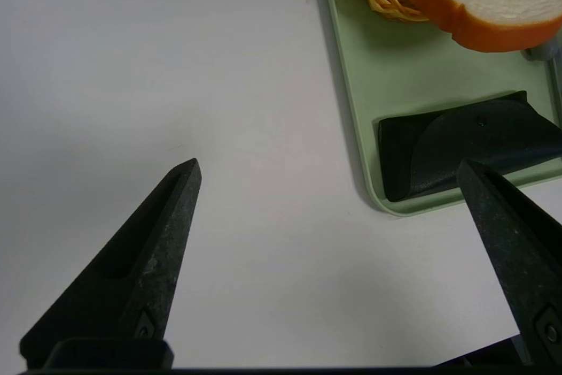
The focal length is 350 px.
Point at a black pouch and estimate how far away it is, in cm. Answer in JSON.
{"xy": [467, 142], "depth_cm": 28.4}
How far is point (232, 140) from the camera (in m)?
0.28
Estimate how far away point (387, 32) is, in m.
0.31
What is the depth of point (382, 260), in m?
0.30
